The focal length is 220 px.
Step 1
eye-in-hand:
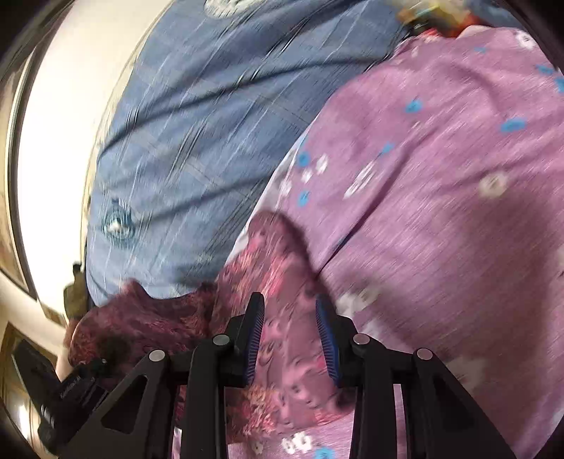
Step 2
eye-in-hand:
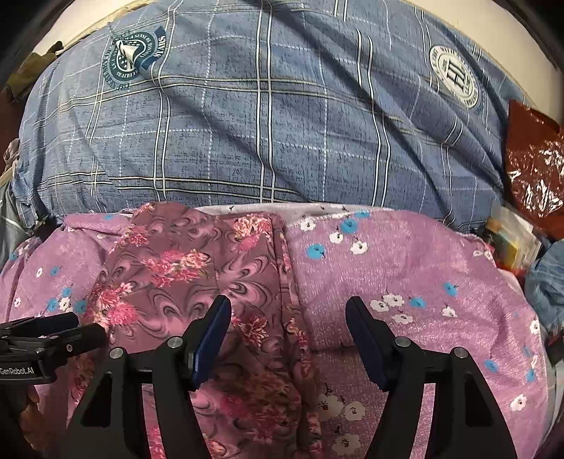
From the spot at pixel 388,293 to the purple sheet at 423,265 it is 6.9 cm.
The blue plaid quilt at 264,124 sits 23.4 cm from the camera.
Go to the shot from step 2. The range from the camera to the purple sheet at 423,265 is 22.6 cm.
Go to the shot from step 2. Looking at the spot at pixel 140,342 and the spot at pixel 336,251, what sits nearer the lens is the spot at pixel 140,342.
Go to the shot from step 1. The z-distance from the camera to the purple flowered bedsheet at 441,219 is 10.8 cm.
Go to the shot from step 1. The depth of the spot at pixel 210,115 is 27.3 cm.
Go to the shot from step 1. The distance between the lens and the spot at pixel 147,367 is 5.6 cm.
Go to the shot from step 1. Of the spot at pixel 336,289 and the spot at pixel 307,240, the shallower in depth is the spot at pixel 336,289.
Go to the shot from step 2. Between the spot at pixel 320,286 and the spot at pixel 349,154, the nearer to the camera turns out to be the spot at pixel 320,286.
